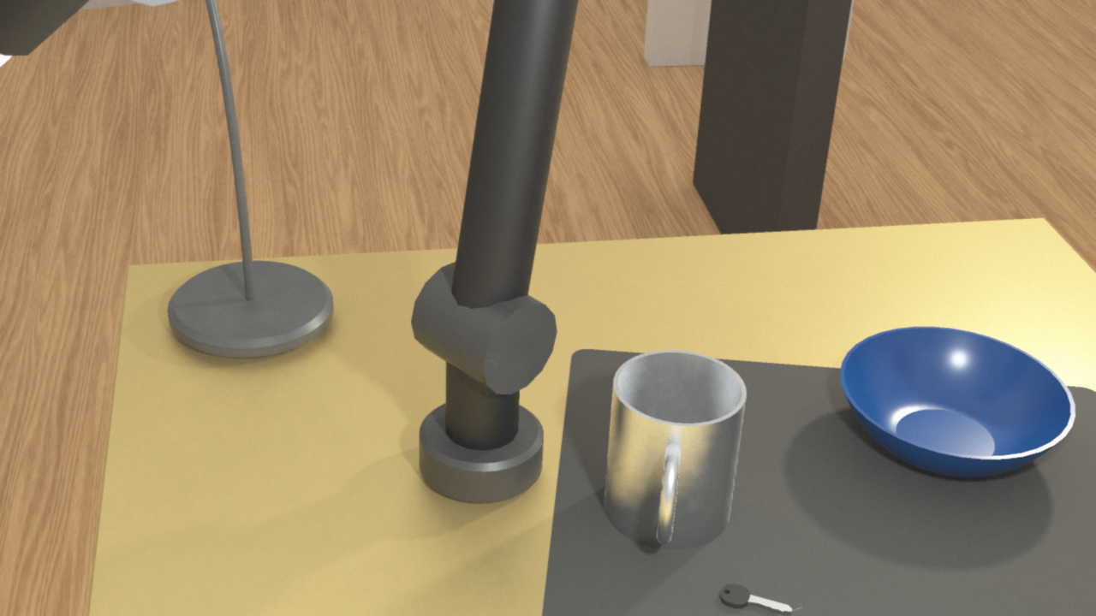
distance from the bowl at (956, 399) to the key at (744, 598): 295 millimeters
distance from camera to point (627, 536): 1018 millimeters
range the mug at (670, 460) to point (59, 441): 1519 millimeters
the bowl at (956, 399) or the mug at (670, 460) farther away: the bowl
larger camera distance the key at (744, 598) or point (973, 284): point (973, 284)
point (202, 200) camera distance: 2891 millimeters
